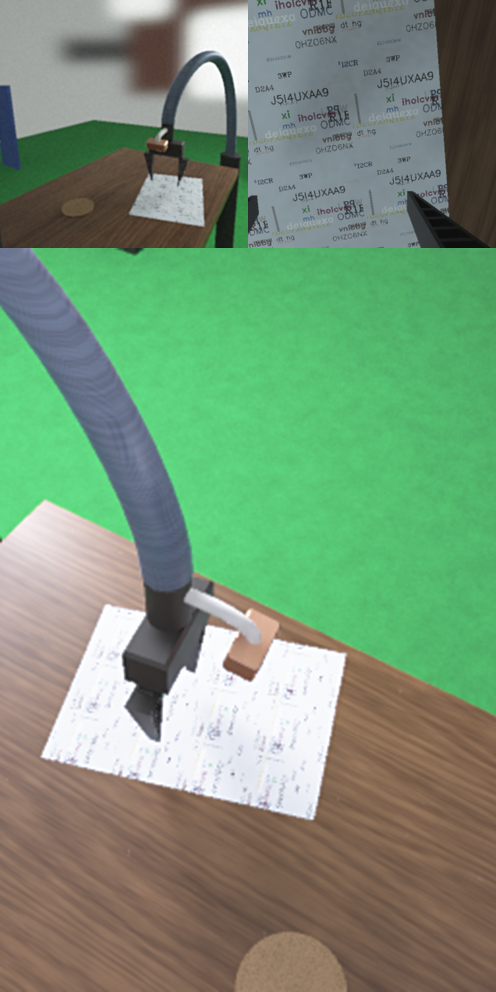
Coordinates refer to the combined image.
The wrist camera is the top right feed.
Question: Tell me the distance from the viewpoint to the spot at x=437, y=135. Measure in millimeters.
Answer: 194 mm

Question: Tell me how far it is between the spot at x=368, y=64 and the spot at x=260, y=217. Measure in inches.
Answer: 5.2 in

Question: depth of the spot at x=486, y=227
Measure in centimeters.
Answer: 21.6 cm

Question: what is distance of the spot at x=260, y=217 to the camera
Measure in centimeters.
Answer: 19.0 cm

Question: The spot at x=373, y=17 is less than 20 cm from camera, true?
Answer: yes

